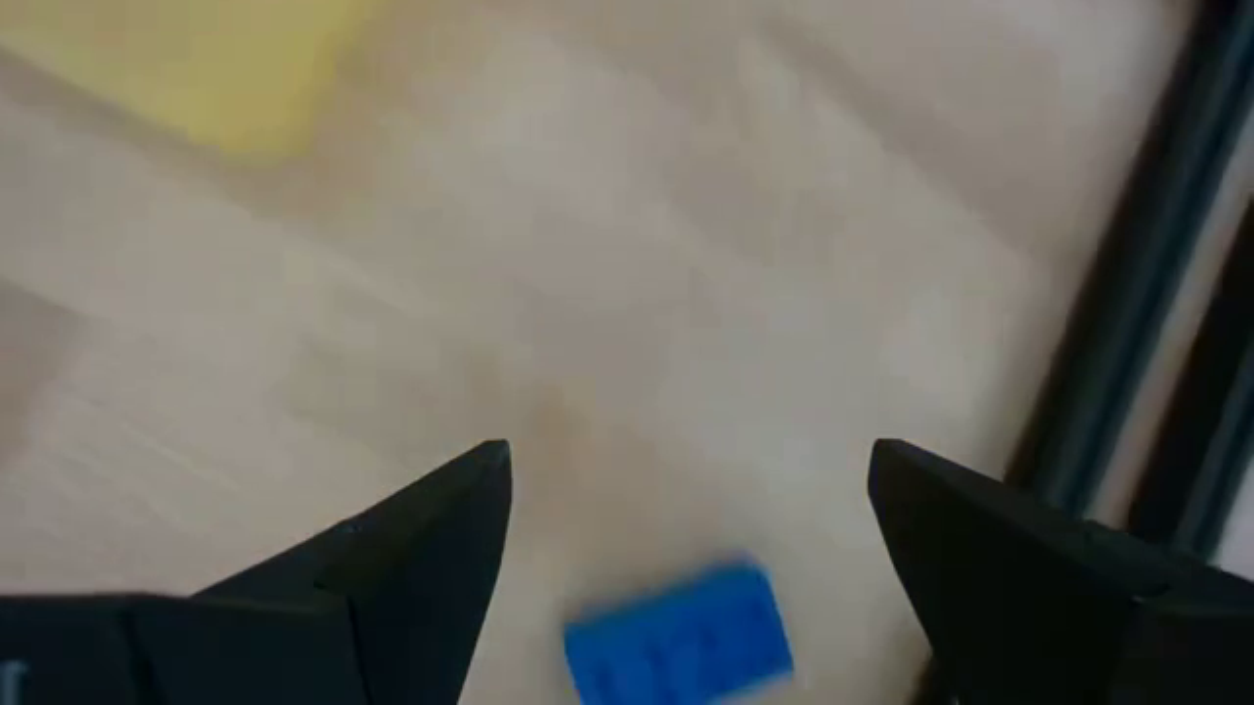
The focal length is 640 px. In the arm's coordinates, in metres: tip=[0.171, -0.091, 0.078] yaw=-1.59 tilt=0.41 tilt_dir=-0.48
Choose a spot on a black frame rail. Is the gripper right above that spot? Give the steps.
Black frame rail: pixel (1135, 294)
Where the gripper would land: (609, 416)
Offset right in the picture: about 0.183 m
Offset up in the picture: about 0.041 m
Picture right, in the arm's axes = (cos(yaw), sin(yaw)) = (cos(-1.59), sin(-1.59)) = (-0.019, -1.000)
Picture up, in the arm's axes = (-sin(yaw), cos(yaw)) = (1.000, -0.019)
Move = offset right * picture right + offset up * picture up = 0.183 * (-0.019, -1.000) + 0.041 * (1.000, -0.019) = (0.038, -0.184) m
New position = tip + move = (0.171, -0.091) + (0.038, -0.184) = (0.209, -0.275) m
Distance to move = sqrt(0.038^2 + (-0.184)^2) = 0.188 m
Lined up (within 0.02 m)? 0.188 >= 0.02, so no
